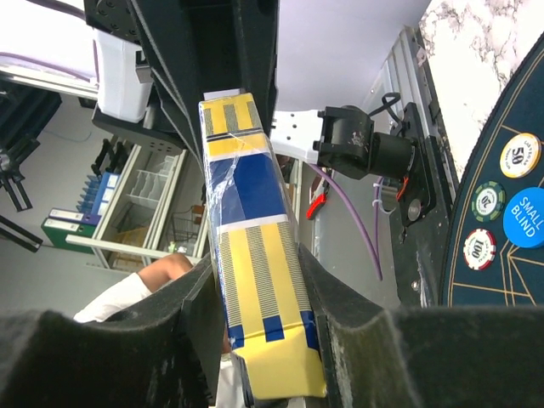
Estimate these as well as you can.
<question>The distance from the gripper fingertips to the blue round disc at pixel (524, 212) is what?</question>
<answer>I'd put it at 249 millimetres.</answer>
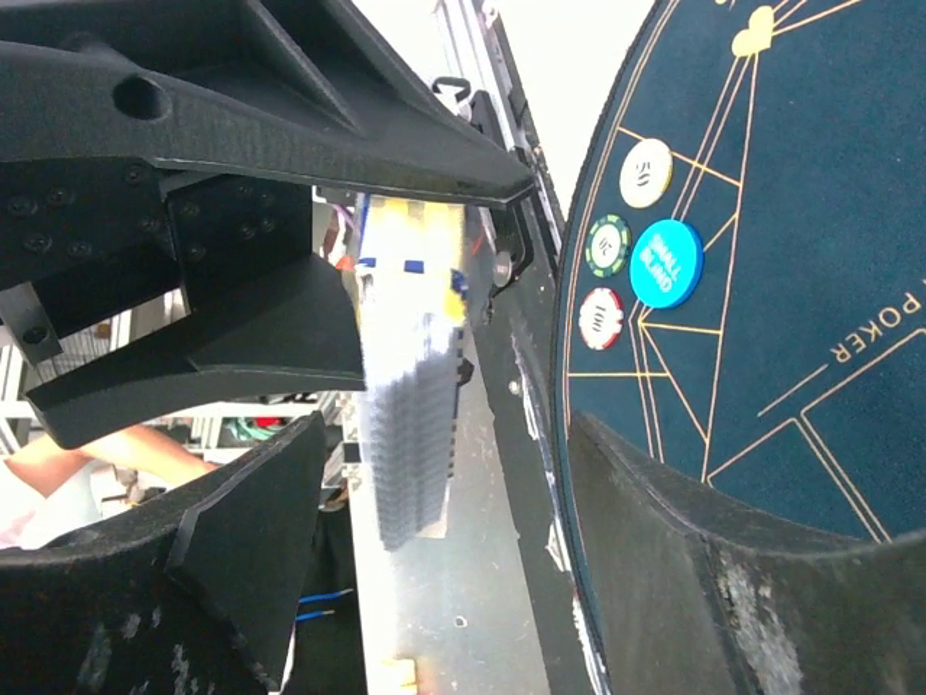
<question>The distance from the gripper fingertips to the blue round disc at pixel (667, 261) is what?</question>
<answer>I'd put it at 219 millimetres.</answer>
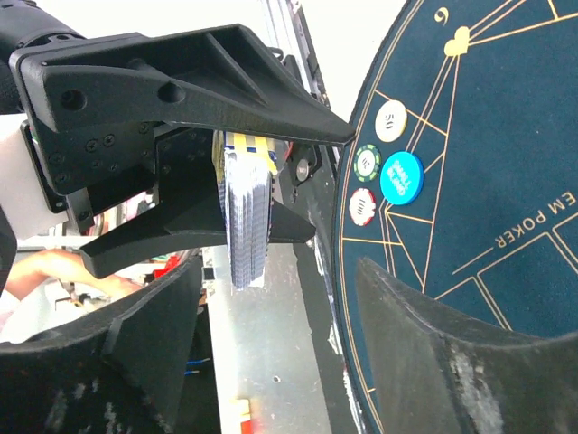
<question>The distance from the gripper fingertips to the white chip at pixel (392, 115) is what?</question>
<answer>I'd put it at 257 millimetres.</answer>
